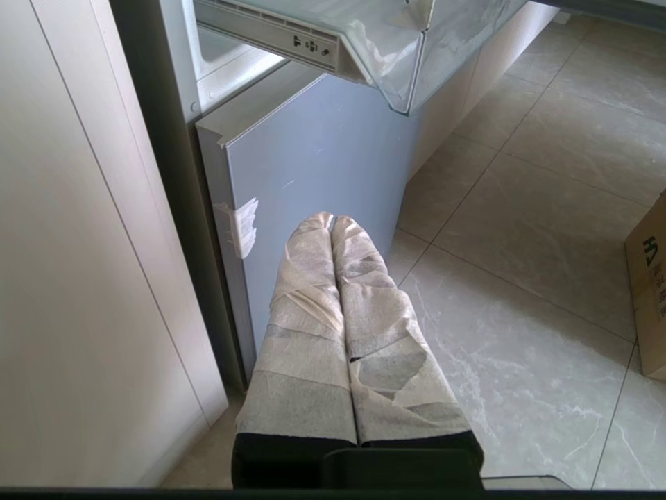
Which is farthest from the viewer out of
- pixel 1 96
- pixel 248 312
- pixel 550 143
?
pixel 550 143

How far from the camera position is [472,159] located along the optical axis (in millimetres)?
1777

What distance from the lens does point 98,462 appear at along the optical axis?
0.67m

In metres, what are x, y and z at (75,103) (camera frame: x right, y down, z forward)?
(-0.221, -0.126, 0.375)

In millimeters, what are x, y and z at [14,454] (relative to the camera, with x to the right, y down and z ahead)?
(-371, 238, 496)

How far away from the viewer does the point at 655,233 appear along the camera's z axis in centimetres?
137.1

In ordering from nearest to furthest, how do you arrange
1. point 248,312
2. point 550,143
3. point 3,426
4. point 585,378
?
point 3,426, point 248,312, point 585,378, point 550,143

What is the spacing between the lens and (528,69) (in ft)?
7.33

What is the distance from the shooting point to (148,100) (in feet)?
1.55

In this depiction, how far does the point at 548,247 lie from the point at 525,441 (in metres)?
0.66

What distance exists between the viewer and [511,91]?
82.99 inches

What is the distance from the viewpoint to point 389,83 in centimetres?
41.3

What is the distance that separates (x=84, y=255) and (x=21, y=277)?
6.9 centimetres

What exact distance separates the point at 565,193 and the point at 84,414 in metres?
1.65

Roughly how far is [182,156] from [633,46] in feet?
8.99

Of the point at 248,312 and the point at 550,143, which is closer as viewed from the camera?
the point at 248,312

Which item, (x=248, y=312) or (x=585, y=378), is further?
(x=585, y=378)

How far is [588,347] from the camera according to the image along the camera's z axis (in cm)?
128.3

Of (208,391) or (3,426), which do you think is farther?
(208,391)

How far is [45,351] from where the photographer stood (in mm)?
471

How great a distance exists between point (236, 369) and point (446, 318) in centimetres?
62.5

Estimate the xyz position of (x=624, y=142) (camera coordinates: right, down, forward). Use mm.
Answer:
(1145, -423, 1919)

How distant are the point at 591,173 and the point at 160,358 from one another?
1689 millimetres
